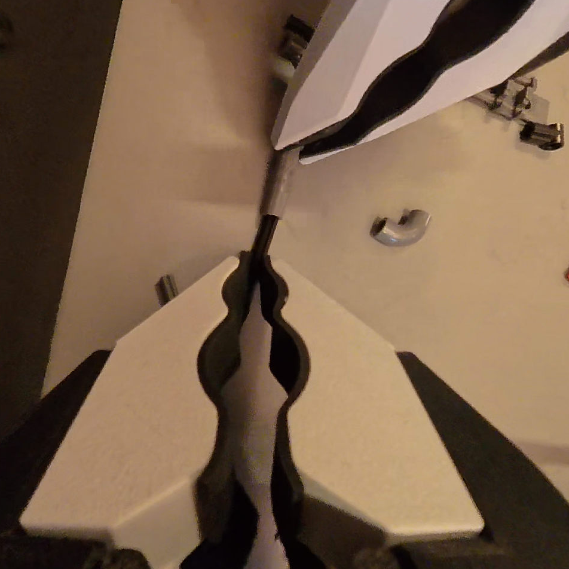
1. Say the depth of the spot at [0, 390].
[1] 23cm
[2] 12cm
[2] 12cm
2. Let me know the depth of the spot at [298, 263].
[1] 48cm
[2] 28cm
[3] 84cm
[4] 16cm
[4] 16cm
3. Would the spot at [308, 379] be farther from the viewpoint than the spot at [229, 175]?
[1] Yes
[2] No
[2] No
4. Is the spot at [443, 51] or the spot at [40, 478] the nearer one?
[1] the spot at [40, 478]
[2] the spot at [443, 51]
[1] the spot at [40, 478]
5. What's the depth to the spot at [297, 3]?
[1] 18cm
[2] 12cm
[1] 18cm
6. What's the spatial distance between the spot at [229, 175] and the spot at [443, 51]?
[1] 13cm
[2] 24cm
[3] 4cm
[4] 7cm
[4] 7cm
